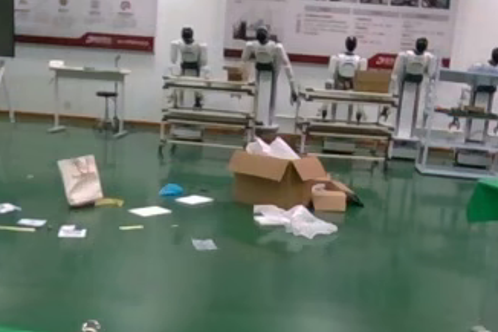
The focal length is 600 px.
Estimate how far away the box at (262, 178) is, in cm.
457.7
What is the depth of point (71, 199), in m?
4.266
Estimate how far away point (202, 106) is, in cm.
710.0
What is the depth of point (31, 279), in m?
3.054
